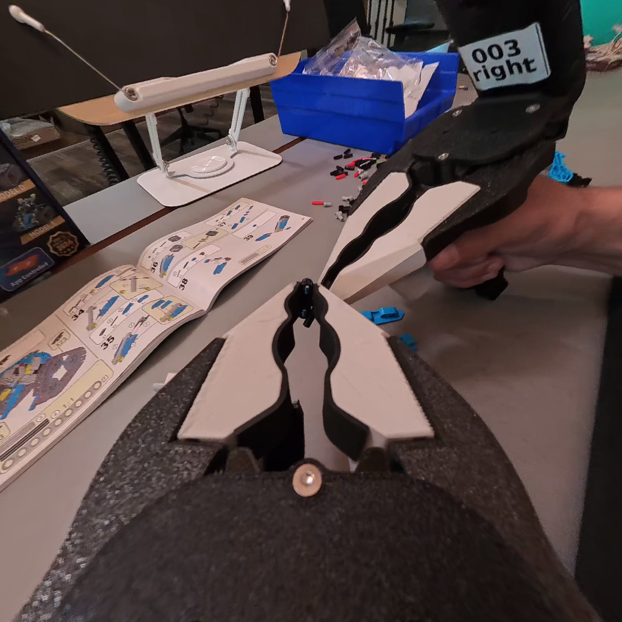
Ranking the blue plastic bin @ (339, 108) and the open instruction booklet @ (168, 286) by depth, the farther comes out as the blue plastic bin.
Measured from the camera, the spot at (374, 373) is 80 millimeters away.
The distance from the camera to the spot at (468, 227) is 127 millimeters.
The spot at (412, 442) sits 63 millimeters from the camera.
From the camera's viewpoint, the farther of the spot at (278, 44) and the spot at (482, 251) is the spot at (278, 44).
